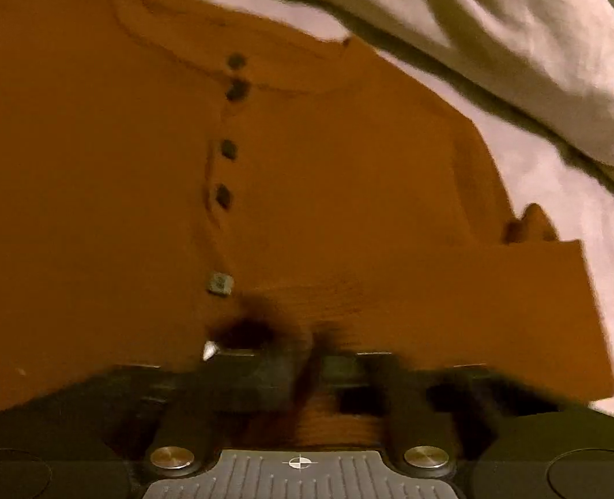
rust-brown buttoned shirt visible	yes
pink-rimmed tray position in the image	not in this picture
